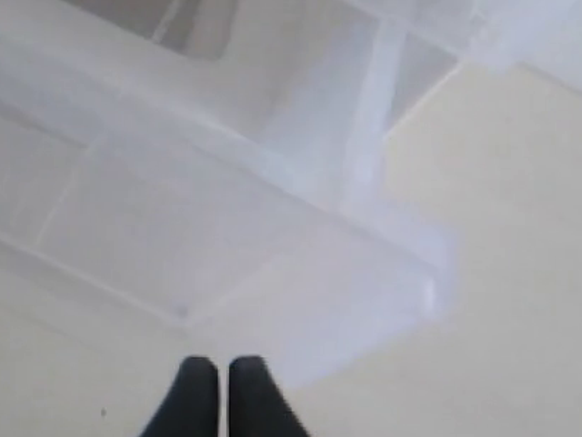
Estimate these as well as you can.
### In this picture, how far from the camera is point <571, 402>? Answer in a sentence.
It's roughly 33.5 centimetres from the lens.

### Range to point <558, 286>? Answer in a sentence.
Its depth is about 36.9 centimetres.

### Quick sanity check: point <461, 278> more than 60 centimetres out from the camera?
No

### Depth reading at point <367, 413>? Tell me briefly.
27.8 centimetres.

